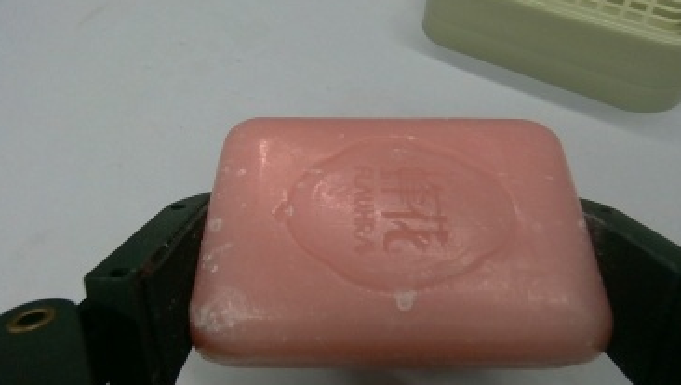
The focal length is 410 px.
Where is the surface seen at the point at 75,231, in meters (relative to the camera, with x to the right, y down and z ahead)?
(-0.107, 0.016, 0.164)

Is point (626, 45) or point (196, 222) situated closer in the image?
point (196, 222)

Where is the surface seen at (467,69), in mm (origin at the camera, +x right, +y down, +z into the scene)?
(61, -59, 193)

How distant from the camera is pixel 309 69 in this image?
0.665 feet

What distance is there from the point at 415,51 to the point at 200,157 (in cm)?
11.6

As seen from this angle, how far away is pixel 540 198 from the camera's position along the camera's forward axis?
0.252 feet

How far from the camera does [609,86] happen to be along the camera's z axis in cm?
16.8

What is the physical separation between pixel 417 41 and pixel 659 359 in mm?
177

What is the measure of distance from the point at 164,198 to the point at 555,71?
177 millimetres

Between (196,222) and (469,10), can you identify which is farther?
(469,10)

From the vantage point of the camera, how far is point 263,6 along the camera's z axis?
0.769ft

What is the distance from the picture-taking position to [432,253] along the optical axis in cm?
7.1

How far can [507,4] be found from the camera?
17.0 cm

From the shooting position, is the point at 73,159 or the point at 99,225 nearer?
the point at 99,225

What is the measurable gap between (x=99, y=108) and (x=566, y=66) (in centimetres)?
21.8

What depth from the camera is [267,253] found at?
7.2cm

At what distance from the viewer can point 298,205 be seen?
0.253ft
